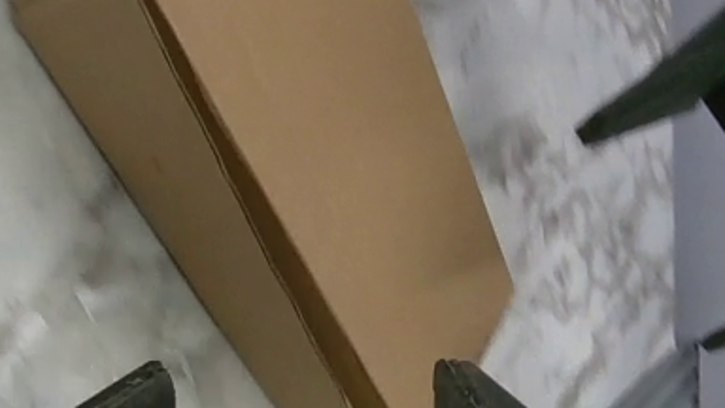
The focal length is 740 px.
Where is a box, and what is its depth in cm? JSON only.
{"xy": [233, 44], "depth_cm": 16.9}
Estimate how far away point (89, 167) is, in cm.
20.1
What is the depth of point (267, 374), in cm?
24.4
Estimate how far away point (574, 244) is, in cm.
48.8
